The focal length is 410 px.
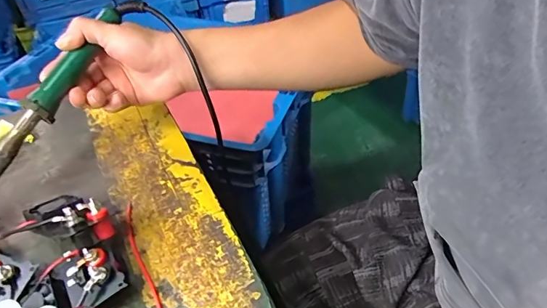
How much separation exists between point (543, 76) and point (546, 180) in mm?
75

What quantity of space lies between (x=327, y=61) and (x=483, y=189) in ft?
0.708

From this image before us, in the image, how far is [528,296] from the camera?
27.9 cm

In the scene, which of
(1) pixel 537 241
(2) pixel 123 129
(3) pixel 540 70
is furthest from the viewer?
(2) pixel 123 129

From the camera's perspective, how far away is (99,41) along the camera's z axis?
40.7 centimetres

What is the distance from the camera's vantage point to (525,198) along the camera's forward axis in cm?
28.7

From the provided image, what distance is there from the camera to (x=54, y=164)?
455 millimetres

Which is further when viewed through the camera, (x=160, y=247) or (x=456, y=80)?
(x=160, y=247)

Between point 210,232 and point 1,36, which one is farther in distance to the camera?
point 1,36

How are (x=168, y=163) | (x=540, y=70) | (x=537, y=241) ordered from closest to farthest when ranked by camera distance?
(x=540, y=70)
(x=537, y=241)
(x=168, y=163)

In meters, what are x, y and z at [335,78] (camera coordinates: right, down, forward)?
(0.070, -0.084, 0.468)

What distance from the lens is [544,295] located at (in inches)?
10.69

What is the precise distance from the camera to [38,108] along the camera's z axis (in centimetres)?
38.6

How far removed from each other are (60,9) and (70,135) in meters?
1.522

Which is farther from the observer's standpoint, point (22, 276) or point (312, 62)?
point (312, 62)

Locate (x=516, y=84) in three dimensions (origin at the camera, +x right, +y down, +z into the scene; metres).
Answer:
(0.161, -0.046, 0.270)

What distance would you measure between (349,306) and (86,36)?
371mm

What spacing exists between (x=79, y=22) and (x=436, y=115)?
0.329m

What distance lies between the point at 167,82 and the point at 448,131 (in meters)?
0.275

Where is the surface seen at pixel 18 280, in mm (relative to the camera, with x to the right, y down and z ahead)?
(-196, 98, 320)

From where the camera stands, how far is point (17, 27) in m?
1.739

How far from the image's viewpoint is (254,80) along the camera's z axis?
0.445 meters

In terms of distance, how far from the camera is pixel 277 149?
0.738m
